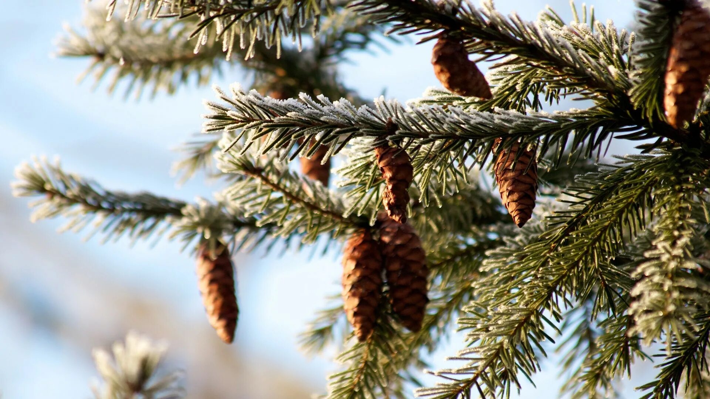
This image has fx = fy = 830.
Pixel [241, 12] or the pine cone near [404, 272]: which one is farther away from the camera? pine cone near [404, 272]
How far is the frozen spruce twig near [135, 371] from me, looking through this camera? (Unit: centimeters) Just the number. 42.5
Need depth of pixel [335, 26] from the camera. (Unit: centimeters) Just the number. 60.0
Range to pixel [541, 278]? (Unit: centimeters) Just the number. 34.4
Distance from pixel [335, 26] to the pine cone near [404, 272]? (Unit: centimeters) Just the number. 25.4
